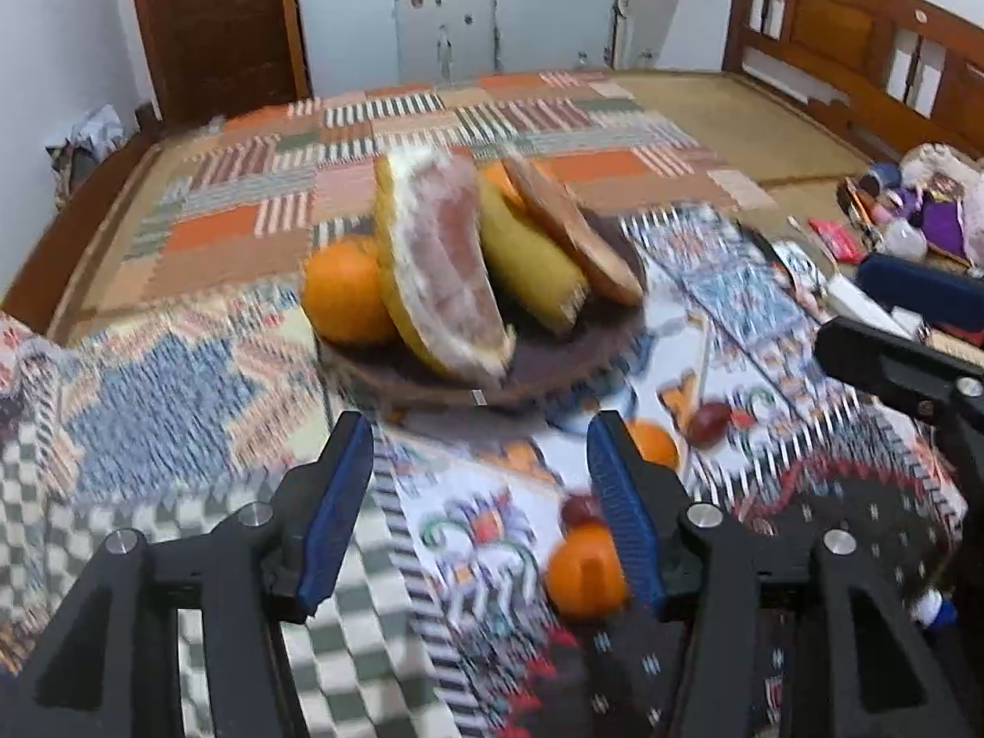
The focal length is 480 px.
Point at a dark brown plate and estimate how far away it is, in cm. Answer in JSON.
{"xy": [544, 361], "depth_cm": 23.8}
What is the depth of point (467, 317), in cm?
21.9
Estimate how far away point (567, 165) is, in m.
0.836
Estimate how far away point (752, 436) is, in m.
0.211
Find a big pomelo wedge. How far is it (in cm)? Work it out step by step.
Location: (435, 287)
Opposite edges: (410, 147), (463, 380)
Size in the image = sqrt((463 - 410)**2 + (380 - 147)**2) = 239 px
Actual size ~ 11.5 cm
Depth = focal length * actual size / size in the image = 480 * 11.5 / 239 = 23.1 cm
